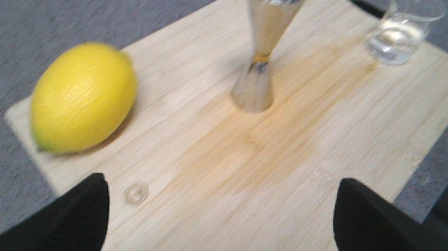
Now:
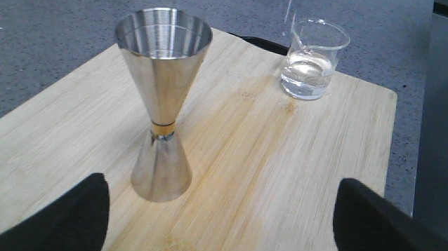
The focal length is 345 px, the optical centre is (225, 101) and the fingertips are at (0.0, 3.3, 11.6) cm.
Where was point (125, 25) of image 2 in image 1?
out of view
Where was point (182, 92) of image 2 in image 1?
[280, 31]
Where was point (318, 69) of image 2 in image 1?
[407, 38]
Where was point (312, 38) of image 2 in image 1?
[408, 7]
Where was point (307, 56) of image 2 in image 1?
[400, 24]
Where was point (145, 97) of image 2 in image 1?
[255, 31]
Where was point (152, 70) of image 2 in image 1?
[263, 11]
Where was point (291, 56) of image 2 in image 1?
[385, 22]
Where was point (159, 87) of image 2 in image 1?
[266, 25]
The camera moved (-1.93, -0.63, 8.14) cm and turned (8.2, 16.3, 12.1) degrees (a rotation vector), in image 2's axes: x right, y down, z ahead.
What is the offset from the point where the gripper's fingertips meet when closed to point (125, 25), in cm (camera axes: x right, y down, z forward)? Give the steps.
Same point in image 1: out of view, so can't triangulate
Depth by eye ≈ 17.3 cm
Right of the camera = (x - centre x) * depth / focal length = (125 - 225) * 17.3 / 345 = -5.0 cm
Down from the camera = (y - centre y) * depth / focal length = (25 - 101) * 17.3 / 345 = -3.8 cm
From the fingertips = (right, down, depth) - fingertips = (-5.0, -3.8, 17.3) - (0.0, 3.3, 11.6) = (-5.0, -7.1, 5.7) cm
Is that point where the fingertips would close? no
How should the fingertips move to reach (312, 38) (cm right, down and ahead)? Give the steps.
Same point in image 1: (408, 7)
Lens distortion: small
With the camera's turn undone = (408, 7) rotated by (-8.2, -16.3, -12.1) degrees = (278, 42)
Parallax in x = 278 - 312 = -34 px
Pixels from centre = 278 - 225 = 53 px
Depth = (focal length * move right - pixels from centre * move ahead) / parallax = (345 * (-1.93) - 53 * 8.14) / (-34) = (-665.85 - 431.42) / (-34) = -1097.27 / (-34) = 32.3 cm
Right of the camera = (x - centre x) * depth / focal length = (312 - 225) * 32.3 / 345 = 8.1 cm
Down from the camera = (y - centre y) * depth / focal length = (38 - 101) * 32.3 / 345 = -5.9 cm
From the fingertips = (right, down, depth) - fingertips = (8.1, -5.9, 32.3) - (0.0, 3.3, 11.6) = (8.1, -9.2, 20.7) cm
Is that point where the fingertips would close? no
